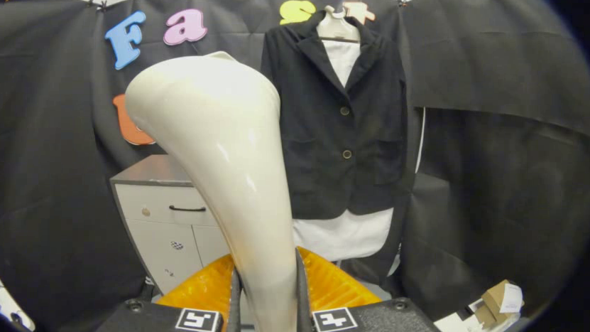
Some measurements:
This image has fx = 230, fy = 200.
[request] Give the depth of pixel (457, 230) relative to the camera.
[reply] roughly 68.4 centimetres
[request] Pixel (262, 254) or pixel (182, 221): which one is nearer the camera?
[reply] pixel (262, 254)
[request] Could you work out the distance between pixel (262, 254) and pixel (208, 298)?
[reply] roughly 3.8 centimetres
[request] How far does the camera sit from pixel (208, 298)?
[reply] roughly 8.1 centimetres
